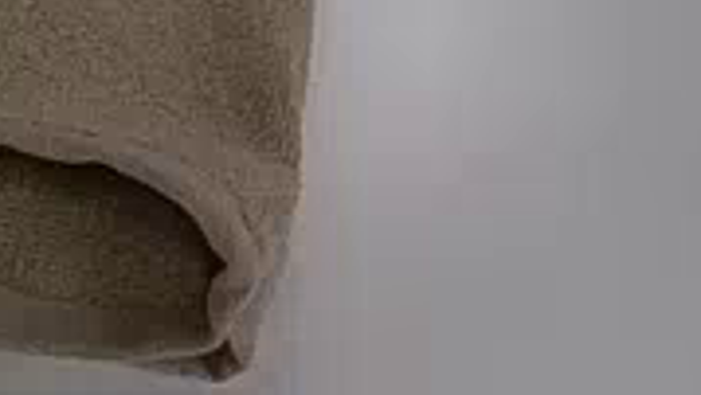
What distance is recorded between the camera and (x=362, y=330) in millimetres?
263

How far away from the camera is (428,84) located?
1.046 feet

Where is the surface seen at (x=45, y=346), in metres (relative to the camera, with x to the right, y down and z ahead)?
(-0.079, 0.038, 0.208)

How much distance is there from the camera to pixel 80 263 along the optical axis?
8.52 inches

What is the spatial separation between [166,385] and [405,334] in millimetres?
83

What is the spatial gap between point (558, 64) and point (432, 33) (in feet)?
0.21

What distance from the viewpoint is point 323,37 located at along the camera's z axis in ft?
0.98

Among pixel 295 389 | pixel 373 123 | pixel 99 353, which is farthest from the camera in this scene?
pixel 373 123

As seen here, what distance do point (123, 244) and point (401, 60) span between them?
13.6 cm

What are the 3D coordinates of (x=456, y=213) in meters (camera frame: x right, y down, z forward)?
(0.035, 0.006, 0.303)

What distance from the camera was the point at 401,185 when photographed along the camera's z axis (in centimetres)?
29.3

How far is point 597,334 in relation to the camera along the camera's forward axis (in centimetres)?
32.0

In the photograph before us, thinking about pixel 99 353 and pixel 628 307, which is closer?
pixel 99 353

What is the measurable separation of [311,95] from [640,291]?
5.91 inches

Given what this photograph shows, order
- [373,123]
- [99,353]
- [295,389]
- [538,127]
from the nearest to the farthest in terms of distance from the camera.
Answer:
[99,353] < [295,389] < [373,123] < [538,127]

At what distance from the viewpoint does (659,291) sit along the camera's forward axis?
0.35 meters

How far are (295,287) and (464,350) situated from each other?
6.3 cm

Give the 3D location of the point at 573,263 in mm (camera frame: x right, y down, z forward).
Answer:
(79, 25, 326)

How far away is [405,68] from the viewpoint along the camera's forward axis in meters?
0.32

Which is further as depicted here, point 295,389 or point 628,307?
point 628,307

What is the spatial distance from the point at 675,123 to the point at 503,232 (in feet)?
0.41

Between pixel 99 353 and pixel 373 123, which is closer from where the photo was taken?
pixel 99 353

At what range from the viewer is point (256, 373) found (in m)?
0.24
